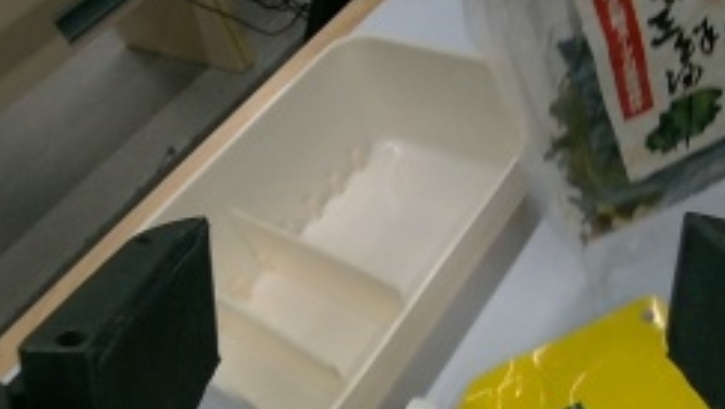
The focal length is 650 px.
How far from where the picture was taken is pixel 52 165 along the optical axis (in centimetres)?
176.0

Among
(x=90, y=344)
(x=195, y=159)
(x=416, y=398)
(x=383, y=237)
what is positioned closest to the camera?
(x=90, y=344)

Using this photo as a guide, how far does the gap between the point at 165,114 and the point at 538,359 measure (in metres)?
1.61

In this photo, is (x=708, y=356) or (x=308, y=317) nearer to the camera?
(x=708, y=356)

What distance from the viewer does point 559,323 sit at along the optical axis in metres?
0.35

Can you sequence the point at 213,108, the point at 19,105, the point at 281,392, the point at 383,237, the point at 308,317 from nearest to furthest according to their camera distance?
the point at 281,392
the point at 308,317
the point at 383,237
the point at 213,108
the point at 19,105

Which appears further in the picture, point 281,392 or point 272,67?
point 272,67

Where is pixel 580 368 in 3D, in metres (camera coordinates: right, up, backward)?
(0.107, -0.081, -0.313)

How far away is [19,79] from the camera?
1381mm

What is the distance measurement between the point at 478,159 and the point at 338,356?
6.40 inches

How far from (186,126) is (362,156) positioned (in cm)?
133.7

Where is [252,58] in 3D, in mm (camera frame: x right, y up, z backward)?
(-306, 407, -1822)

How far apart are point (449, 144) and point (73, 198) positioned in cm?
142.3

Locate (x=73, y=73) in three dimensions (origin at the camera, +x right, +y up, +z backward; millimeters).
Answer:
(-922, 418, -2092)

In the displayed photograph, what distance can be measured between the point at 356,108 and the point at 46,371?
40.1 cm

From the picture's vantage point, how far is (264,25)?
74.95 inches

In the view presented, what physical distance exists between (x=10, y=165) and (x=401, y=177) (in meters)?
1.70

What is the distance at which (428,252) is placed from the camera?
1.321 feet

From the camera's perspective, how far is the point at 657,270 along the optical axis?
35.1cm

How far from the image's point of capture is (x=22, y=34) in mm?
1356

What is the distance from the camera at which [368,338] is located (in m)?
0.37

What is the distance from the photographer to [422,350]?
359 millimetres

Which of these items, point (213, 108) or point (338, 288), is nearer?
point (338, 288)
